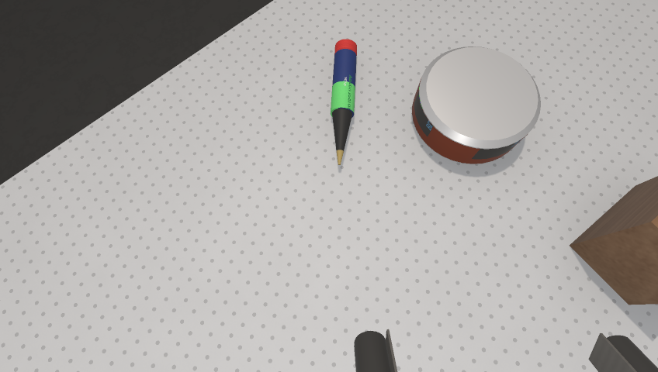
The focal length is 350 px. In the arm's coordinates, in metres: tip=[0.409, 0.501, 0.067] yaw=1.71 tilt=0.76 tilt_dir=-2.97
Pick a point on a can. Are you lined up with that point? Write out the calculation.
Can: at (474, 105)
Going straight down, the gripper lands at: (415, 329)
Gap right in the image ≈ 0.043 m
Gap up in the image ≈ 0.146 m
Image right, in the arm's axes = (cos(yaw), sin(yaw)) = (cos(1.71), sin(1.71)) = (-0.139, 0.990)
Image up, in the arm's axes = (-sin(yaw), cos(yaw)) = (-0.990, -0.139)
Move = gap right × image right + gap up × image up = 0.043 × (-0.139, 0.990) + 0.146 × (-0.990, -0.139) = (-0.151, 0.022) m
Target = tip + move = (0.409, 0.501) + (-0.151, 0.022) = (0.258, 0.523) m
Length of the move = √((-0.151)² + 0.022²) = 0.153 m
Lined up (within 0.02 m)? 0.153 ≥ 0.02, so no
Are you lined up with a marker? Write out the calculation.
Marker: at (343, 92)
Going straight down, the gripper lands at: (415, 329)
Gap right in the image ≈ -0.047 m
Gap up in the image ≈ 0.168 m
Image right, in the arm's axes = (cos(yaw), sin(yaw)) = (cos(1.71), sin(1.71)) = (-0.139, 0.990)
Image up, in the arm's axes = (-sin(yaw), cos(yaw)) = (-0.990, -0.139)
Move = gap right × image right + gap up × image up = -0.047 × (-0.139, 0.990) + 0.168 × (-0.990, -0.139) = (-0.160, -0.070) m
Target = tip + move = (0.409, 0.501) + (-0.160, -0.070) = (0.249, 0.431) m
Length of the move = √((-0.160)² + (-0.070)²) = 0.175 m
Lined up (within 0.02 m)? 0.175 ≥ 0.02, so no
